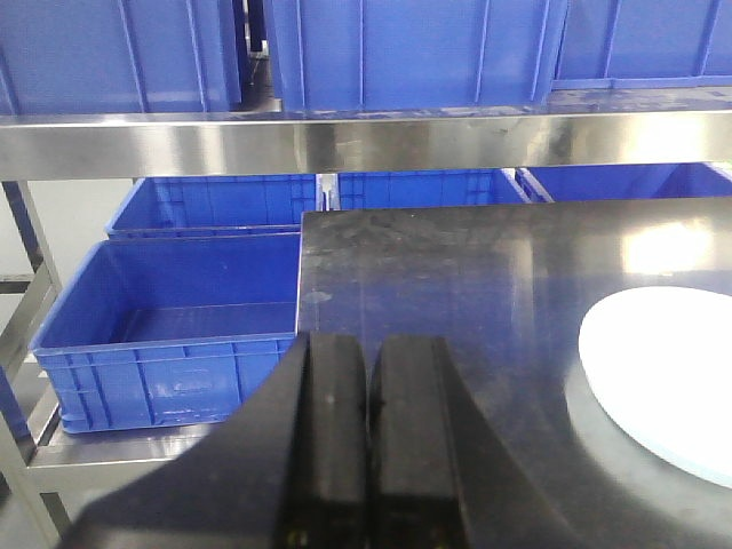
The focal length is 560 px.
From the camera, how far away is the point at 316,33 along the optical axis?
598 millimetres

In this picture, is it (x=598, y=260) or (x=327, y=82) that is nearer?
(x=598, y=260)

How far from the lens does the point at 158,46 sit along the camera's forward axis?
579 mm

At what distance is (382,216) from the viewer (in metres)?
0.608

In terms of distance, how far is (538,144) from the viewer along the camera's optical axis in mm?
601

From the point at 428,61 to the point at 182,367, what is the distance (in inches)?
21.47

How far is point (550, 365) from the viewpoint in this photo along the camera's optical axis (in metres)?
0.412

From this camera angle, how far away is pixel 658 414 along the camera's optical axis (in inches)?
14.44

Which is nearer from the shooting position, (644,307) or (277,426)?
(277,426)

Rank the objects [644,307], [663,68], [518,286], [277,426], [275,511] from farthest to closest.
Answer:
1. [663,68]
2. [518,286]
3. [644,307]
4. [277,426]
5. [275,511]

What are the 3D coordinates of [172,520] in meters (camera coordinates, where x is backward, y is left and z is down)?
(-0.057, 0.018, 0.027)

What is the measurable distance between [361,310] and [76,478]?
2.089ft

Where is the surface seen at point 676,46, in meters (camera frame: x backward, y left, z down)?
(-0.727, -0.416, -0.259)

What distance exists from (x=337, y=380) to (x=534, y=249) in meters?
0.487

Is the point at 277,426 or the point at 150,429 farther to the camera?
the point at 150,429

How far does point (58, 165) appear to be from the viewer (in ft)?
1.915

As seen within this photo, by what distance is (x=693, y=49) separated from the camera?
0.732 metres

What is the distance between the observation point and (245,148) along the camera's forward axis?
584mm

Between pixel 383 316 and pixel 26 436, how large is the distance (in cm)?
66.4

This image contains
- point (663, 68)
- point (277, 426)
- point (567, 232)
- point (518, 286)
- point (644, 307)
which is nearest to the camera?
point (277, 426)

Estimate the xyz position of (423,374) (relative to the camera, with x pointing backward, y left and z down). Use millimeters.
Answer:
(-98, -13, 22)

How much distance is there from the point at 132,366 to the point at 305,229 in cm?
40.5

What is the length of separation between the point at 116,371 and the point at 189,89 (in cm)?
44.3
